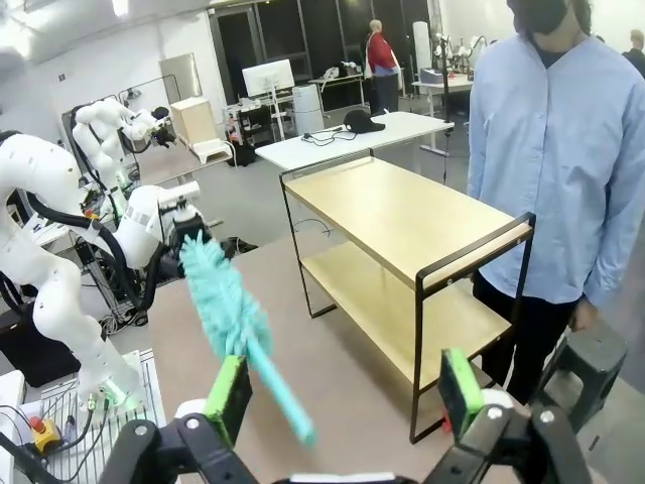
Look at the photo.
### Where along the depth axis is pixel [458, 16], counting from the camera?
4.498 m

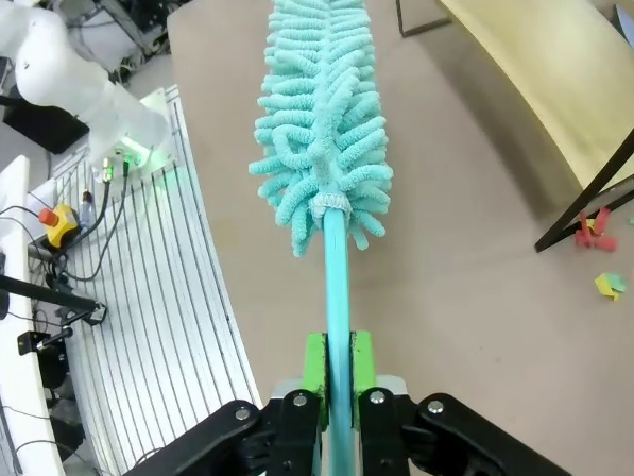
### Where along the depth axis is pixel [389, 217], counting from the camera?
0.477 m

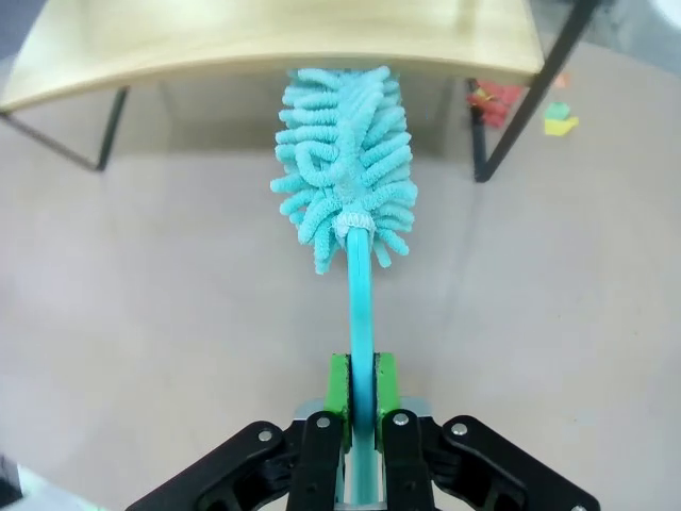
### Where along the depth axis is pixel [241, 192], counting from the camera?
0.354 m

